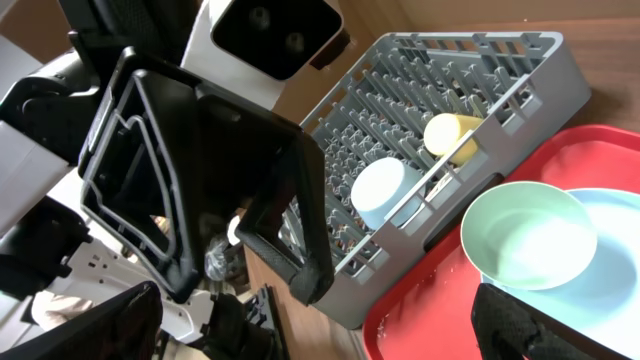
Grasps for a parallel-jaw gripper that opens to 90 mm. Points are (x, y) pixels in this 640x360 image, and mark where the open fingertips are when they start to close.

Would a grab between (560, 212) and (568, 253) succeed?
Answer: No

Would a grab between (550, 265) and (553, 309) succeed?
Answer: Yes

